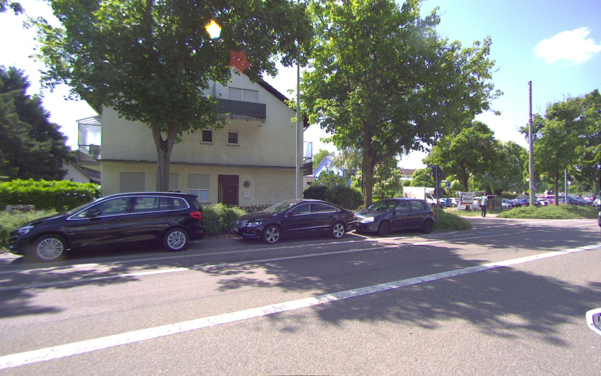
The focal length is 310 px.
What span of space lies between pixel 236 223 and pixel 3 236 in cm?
637

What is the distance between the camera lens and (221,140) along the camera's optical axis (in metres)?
19.5

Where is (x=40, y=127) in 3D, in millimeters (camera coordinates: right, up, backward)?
(-32609, 7421, -38263)

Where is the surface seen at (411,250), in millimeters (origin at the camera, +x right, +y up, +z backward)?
(2885, -1547, -8212)

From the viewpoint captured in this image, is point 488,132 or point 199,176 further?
point 488,132

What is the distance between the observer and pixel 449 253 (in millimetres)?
7634

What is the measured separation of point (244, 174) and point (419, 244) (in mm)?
13226

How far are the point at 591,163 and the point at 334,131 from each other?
33.6m

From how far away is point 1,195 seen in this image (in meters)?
11.6

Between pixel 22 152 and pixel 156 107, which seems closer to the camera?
pixel 156 107

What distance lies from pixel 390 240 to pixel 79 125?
734 inches

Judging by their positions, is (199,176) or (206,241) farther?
(199,176)

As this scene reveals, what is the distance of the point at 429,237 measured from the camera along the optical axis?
1080 cm

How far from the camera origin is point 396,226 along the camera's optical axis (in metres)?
12.9

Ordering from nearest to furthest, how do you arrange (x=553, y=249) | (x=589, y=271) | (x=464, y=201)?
1. (x=589, y=271)
2. (x=553, y=249)
3. (x=464, y=201)

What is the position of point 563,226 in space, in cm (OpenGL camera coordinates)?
(1244, -165, -1471)

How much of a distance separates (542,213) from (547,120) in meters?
8.88

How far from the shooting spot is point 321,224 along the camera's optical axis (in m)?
11.1

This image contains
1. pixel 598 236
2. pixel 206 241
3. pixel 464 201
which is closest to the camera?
pixel 206 241

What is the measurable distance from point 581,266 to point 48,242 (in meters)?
11.7

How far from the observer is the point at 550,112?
90.2 feet

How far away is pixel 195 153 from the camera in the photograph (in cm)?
1887

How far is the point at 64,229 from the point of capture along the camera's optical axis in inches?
289
